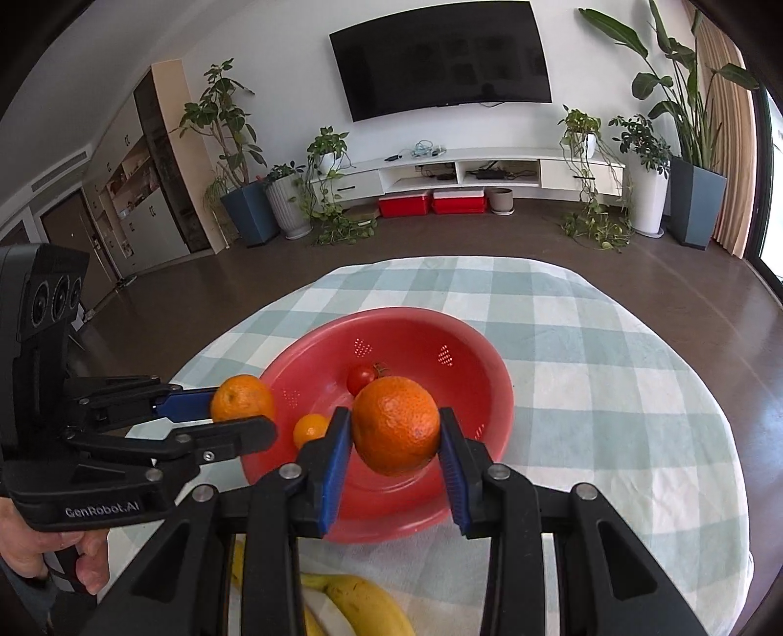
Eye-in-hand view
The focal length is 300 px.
Input: If the two vertical halves of the frame changed places, would the potted plants be found to the right of the centre line?
Output: Yes.
Input: After swapping the darker orange near x=397, y=426 with the potted plants, is the darker orange near x=397, y=426 on the right or left side of the potted plants, as seen by the camera?
Output: Left.
